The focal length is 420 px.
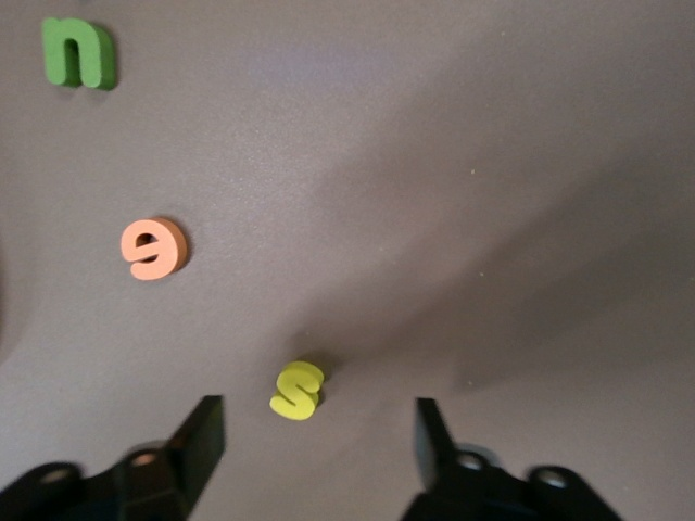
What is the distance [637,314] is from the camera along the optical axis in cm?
16.6

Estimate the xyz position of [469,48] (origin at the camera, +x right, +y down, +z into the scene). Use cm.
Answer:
(4.4, -7.8, 15.3)

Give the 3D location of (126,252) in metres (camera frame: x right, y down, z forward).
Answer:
(-0.096, -0.004, 0.179)

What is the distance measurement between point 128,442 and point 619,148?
256mm

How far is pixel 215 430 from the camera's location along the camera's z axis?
0.479 feet

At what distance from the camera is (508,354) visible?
0.176m

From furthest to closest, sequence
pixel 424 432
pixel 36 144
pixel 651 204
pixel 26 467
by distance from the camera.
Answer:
1. pixel 26 467
2. pixel 36 144
3. pixel 651 204
4. pixel 424 432

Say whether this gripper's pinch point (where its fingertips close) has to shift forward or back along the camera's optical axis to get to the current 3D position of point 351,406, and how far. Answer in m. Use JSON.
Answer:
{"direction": "forward", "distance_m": 0.027}

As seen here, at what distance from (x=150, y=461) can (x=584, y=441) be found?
0.172 meters

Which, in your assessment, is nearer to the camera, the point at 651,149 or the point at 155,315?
the point at 651,149

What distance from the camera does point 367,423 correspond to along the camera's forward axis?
0.191 metres

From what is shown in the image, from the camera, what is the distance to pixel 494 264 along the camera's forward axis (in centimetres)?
16.8

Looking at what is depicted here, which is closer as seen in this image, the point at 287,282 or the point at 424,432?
the point at 424,432

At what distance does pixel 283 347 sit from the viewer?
188mm

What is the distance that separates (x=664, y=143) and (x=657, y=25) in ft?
0.132

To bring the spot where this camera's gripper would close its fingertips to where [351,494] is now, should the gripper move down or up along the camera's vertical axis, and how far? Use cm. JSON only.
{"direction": "down", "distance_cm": 5.2}

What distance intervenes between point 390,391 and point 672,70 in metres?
0.162

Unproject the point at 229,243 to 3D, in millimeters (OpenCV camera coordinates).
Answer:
(-52, -8, 180)

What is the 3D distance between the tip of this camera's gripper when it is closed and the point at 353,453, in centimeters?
4.5

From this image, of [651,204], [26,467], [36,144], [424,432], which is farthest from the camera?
[26,467]

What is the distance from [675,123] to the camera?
150 mm

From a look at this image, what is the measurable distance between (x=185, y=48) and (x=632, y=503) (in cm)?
27.0

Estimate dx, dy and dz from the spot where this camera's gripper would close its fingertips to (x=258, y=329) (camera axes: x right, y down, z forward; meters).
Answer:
(-0.030, -0.030, 0.024)

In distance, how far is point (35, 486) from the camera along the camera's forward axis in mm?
98

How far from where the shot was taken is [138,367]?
0.200m

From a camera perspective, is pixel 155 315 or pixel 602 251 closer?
pixel 602 251

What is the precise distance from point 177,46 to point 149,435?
0.180 m
